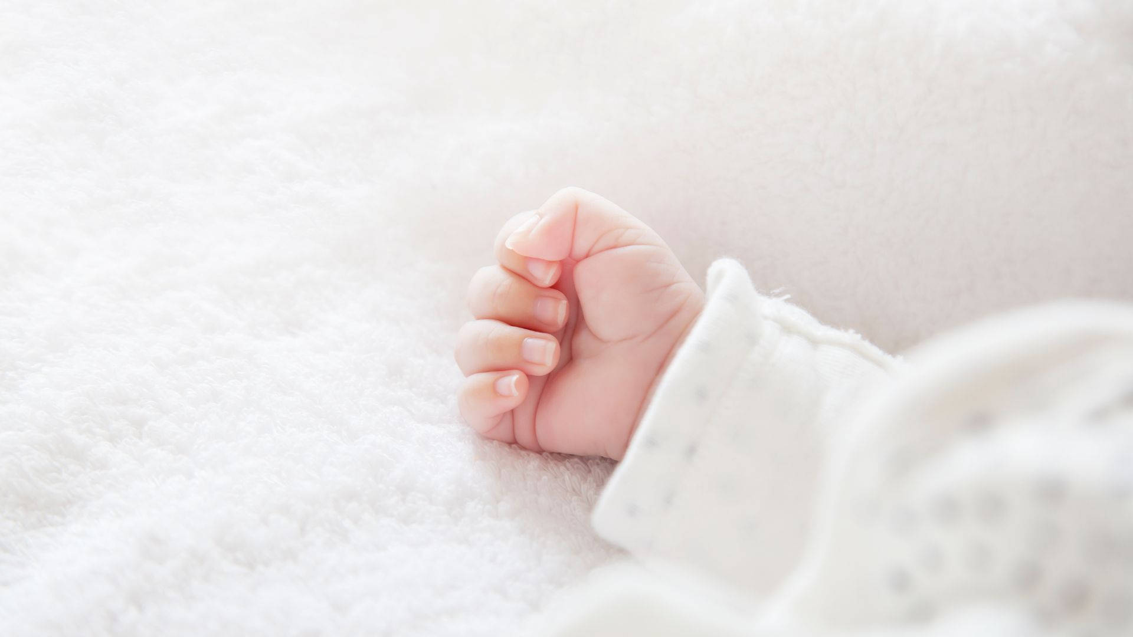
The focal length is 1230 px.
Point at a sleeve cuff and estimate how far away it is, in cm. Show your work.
Pixel: (736, 436)
Endpoints: (673, 564), (800, 309)
Apparent size = √((800 - 673)² + (564 - 309)²) = 285 px
Actual size ≈ 5.5 cm
Depth = focal length × actual size / apparent size = 1230 × 5.5 / 285 = 23.7 cm
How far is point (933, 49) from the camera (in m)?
0.27
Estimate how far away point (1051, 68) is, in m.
0.26
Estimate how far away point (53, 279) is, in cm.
27.3
